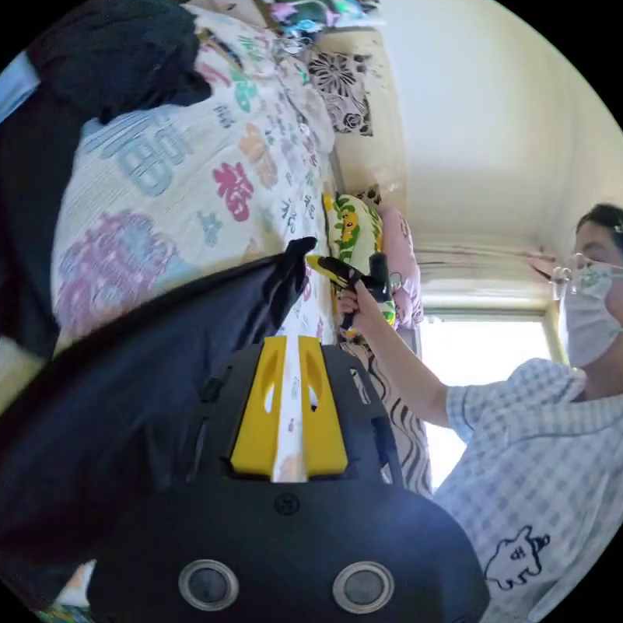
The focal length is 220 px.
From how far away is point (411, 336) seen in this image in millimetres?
1456

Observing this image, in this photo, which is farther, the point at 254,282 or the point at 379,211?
the point at 379,211

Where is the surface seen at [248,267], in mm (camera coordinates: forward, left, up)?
(390, 115, 83)

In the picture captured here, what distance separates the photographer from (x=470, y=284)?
152.4 centimetres

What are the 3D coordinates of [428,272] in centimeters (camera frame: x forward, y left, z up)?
(168.6, -97.5, 33.6)

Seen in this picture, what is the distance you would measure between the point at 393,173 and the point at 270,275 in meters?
1.655

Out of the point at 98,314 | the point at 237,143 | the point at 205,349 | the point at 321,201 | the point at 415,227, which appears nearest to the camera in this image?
the point at 98,314

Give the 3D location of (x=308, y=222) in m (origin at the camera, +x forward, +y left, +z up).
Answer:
(0.810, 0.007, 0.342)

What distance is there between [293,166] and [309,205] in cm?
17.6

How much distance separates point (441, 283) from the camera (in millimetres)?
1623

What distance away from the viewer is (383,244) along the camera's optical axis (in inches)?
51.06

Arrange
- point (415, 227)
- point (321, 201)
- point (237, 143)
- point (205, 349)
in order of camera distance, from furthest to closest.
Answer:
1. point (415, 227)
2. point (321, 201)
3. point (237, 143)
4. point (205, 349)

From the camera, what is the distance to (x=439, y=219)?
1.836m

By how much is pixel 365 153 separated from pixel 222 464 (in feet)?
6.033

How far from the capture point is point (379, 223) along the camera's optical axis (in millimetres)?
1386

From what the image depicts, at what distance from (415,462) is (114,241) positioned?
4.343ft

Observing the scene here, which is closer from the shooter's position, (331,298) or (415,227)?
(331,298)

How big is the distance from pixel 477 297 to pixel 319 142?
1.645 metres

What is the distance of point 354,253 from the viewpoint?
117.1 centimetres

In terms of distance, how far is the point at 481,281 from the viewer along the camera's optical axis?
1.482 metres

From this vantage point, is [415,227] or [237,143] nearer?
[237,143]

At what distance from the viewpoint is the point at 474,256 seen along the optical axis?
63.38 inches

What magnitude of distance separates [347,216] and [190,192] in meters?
1.065
